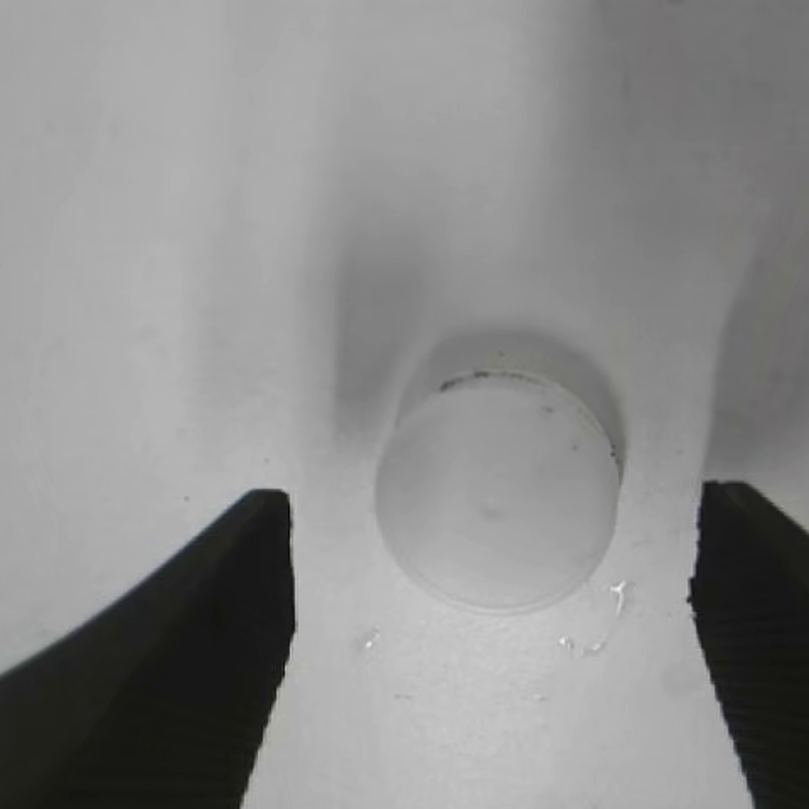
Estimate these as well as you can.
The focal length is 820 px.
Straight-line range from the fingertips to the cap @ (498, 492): 1 inch.
